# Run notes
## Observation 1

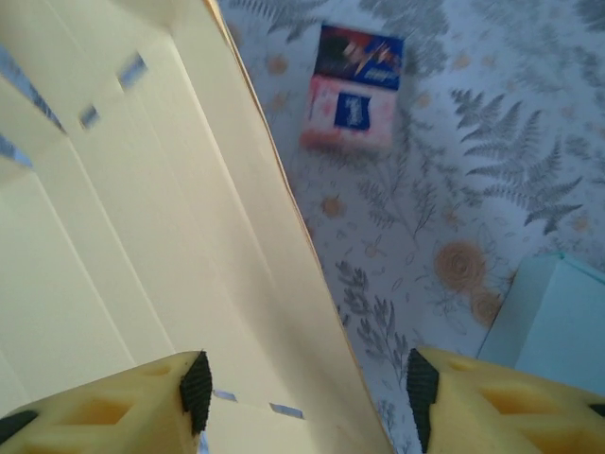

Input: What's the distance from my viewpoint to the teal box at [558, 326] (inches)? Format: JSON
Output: {"estimate_in": 10.5}
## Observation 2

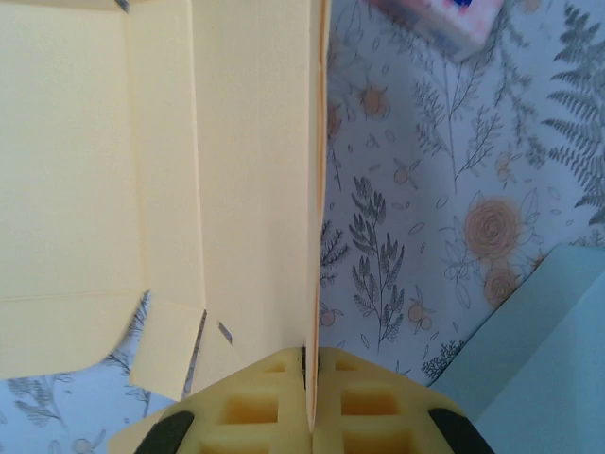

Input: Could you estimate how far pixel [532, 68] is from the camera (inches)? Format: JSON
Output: {"estimate_in": 9.8}
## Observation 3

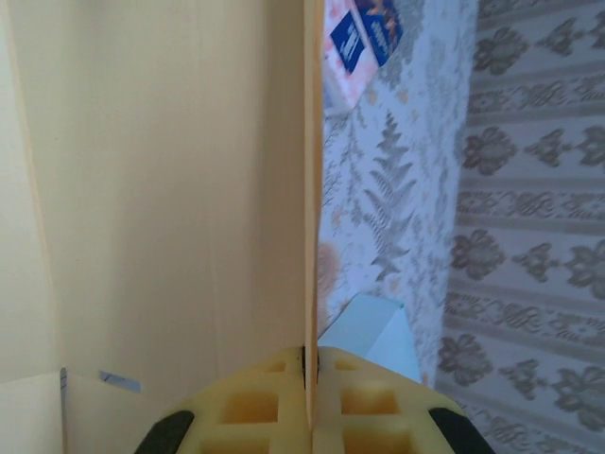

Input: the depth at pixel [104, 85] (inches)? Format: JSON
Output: {"estimate_in": 5.3}
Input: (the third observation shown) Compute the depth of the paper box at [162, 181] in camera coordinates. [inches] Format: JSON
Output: {"estimate_in": 5.4}
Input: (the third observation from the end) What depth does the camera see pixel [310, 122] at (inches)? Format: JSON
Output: {"estimate_in": 11.6}
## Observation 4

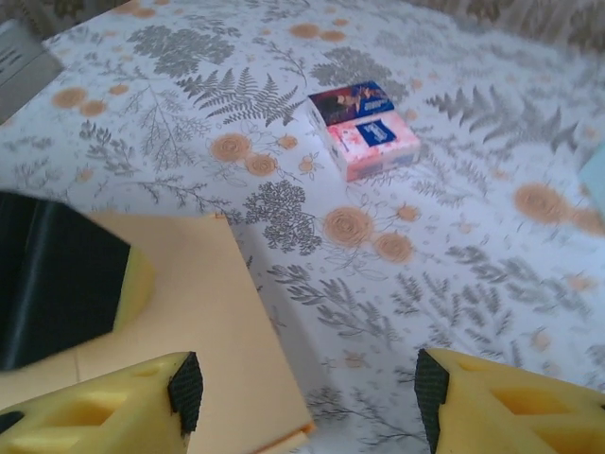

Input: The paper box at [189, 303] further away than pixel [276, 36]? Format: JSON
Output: {"estimate": false}
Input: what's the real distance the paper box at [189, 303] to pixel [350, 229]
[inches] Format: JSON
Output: {"estimate_in": 6.1}
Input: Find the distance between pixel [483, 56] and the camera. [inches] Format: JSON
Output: {"estimate_in": 18.1}
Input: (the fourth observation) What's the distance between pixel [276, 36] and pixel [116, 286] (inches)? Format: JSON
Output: {"estimate_in": 17.5}
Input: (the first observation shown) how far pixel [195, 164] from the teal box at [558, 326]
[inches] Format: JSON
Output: {"estimate_in": 11.0}
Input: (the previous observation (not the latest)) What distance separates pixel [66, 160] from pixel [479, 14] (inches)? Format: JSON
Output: {"estimate_in": 23.2}
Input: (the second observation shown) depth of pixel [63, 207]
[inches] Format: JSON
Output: {"estimate_in": 7.3}
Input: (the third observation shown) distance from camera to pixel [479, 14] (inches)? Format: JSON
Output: {"estimate_in": 20.8}
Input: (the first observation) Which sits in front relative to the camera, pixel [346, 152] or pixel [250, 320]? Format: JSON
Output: {"estimate": "pixel [250, 320]"}
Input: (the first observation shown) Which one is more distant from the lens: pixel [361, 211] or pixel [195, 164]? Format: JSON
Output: {"estimate": "pixel [361, 211]"}
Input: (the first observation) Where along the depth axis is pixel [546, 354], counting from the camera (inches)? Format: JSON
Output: {"estimate_in": 10.3}
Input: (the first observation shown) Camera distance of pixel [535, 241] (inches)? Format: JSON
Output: {"estimate_in": 12.7}
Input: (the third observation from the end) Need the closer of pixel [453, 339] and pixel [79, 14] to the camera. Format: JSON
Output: {"estimate": "pixel [79, 14]"}
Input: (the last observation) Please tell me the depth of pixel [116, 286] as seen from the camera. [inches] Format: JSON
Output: {"estimate_in": 5.9}
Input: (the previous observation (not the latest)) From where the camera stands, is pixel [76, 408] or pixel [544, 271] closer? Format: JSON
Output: {"estimate": "pixel [76, 408]"}
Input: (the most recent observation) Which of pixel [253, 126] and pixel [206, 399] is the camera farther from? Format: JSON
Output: {"estimate": "pixel [253, 126]"}
